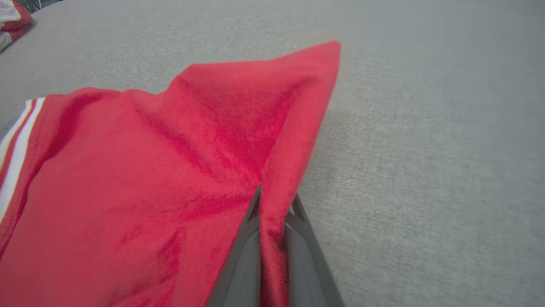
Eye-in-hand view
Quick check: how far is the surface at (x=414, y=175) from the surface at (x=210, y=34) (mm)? 218 millimetres.
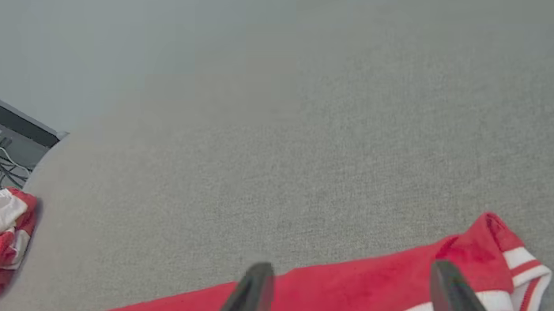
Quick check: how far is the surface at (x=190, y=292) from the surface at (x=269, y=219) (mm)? 79 millimetres.
